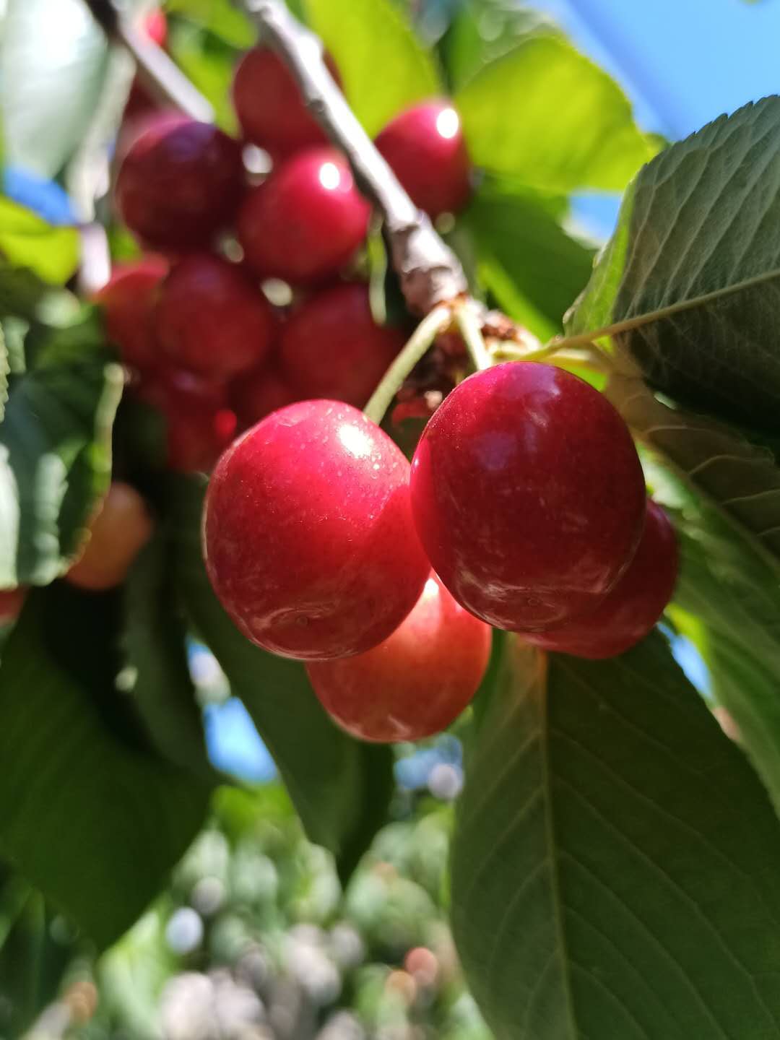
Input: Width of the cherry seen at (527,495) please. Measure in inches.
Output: The cherry seen at (527,495) measures 0.9 inches across.
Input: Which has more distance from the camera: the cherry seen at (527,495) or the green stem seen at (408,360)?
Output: For the green stem seen at (408,360) versus the cherry seen at (527,495), the deeper object is the green stem.
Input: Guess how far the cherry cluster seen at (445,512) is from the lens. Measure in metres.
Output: The distance from the camera to the cherry cluster seen at (445,512) is 0.126 metres.
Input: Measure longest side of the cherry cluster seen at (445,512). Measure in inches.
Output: Judging from the image, the cherry cluster seen at (445,512) is about 1.6 inches long.
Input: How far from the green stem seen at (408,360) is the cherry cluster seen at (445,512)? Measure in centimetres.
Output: The distance separating the cherry cluster seen at (445,512) and the green stem seen at (408,360) is roughly 2.8 centimetres.
